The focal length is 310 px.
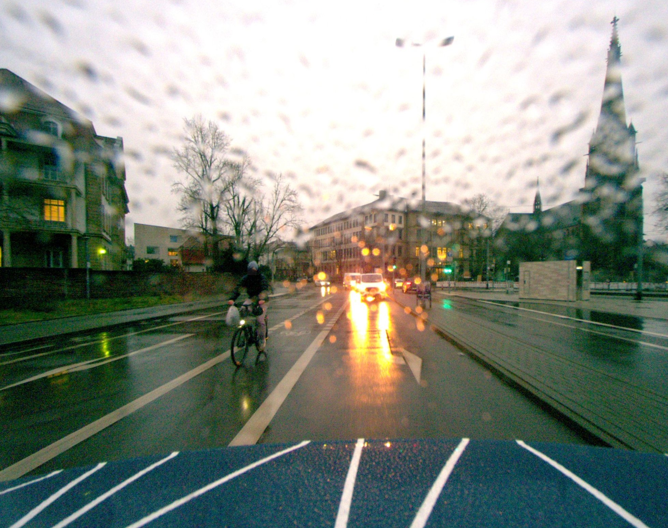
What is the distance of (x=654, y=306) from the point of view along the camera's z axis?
16.6m

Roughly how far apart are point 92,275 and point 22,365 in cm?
2207

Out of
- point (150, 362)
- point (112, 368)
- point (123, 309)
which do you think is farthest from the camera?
point (123, 309)

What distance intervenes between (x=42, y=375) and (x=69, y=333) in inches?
204

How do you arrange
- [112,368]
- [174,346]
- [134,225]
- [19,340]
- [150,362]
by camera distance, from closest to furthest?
[112,368] < [150,362] < [174,346] < [19,340] < [134,225]

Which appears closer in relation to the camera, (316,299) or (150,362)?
(150,362)

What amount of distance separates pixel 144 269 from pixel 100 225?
13.4m

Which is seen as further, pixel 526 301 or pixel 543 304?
pixel 526 301

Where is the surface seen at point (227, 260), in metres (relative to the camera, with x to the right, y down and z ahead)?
(-11.38, -0.32, 35.43)

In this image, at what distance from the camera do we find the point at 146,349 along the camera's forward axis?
8370 millimetres

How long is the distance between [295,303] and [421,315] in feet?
38.4

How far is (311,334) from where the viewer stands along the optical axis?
369 inches

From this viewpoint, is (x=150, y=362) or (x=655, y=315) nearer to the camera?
(x=150, y=362)

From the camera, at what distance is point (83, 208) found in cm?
3600

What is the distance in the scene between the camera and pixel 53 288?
80.2 feet

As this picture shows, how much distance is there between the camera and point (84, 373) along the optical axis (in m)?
6.21

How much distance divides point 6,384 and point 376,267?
2672 inches

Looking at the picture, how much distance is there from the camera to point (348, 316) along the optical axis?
1370 centimetres

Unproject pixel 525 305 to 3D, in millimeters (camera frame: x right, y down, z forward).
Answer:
(14423, 3061, 21738)

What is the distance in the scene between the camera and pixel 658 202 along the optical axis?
41657mm

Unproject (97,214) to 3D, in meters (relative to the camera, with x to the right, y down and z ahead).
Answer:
(-25.15, -5.18, 36.44)

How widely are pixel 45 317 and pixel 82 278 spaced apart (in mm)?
13607

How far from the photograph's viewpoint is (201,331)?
10.9 metres
